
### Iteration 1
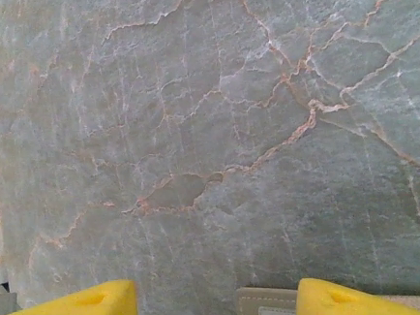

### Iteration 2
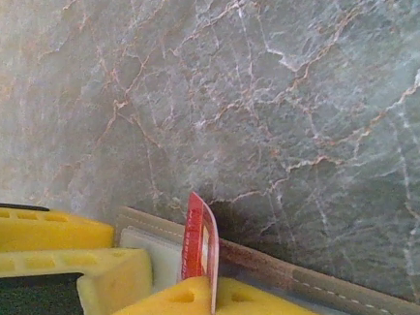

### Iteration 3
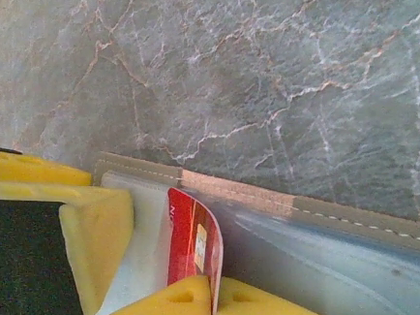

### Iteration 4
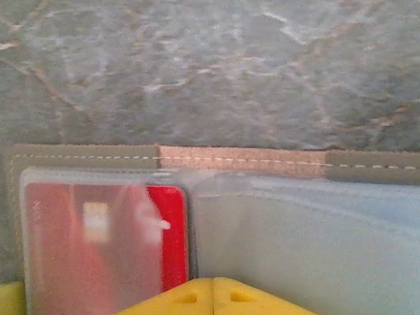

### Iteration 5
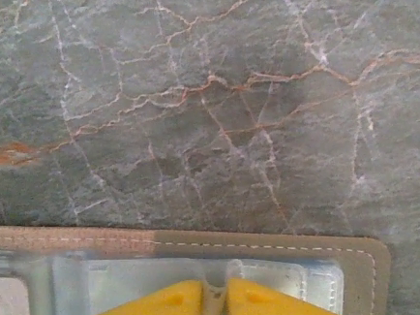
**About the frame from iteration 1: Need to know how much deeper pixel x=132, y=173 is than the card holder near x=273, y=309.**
around 0.070 metres

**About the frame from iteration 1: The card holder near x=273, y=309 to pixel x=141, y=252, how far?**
around 0.101 metres

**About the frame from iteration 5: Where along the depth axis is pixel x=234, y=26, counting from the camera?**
around 0.088 metres

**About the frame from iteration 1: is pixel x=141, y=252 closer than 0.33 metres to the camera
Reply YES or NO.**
YES

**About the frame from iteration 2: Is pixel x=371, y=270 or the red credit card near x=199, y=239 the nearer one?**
pixel x=371, y=270

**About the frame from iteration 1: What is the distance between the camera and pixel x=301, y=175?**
around 0.136 metres

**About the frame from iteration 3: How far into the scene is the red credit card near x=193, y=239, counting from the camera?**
around 0.110 metres

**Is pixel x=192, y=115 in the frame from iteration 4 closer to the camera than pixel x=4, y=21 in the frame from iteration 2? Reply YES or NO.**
YES

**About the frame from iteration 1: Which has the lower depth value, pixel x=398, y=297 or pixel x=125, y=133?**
pixel x=398, y=297

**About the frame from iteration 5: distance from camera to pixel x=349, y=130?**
around 0.090 metres

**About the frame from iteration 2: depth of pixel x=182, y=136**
around 0.133 metres

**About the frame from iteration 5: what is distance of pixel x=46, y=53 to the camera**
around 0.093 metres

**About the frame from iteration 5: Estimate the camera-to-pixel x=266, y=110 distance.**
around 0.091 metres

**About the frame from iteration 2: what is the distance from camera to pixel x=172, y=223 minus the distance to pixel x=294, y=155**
around 0.044 metres

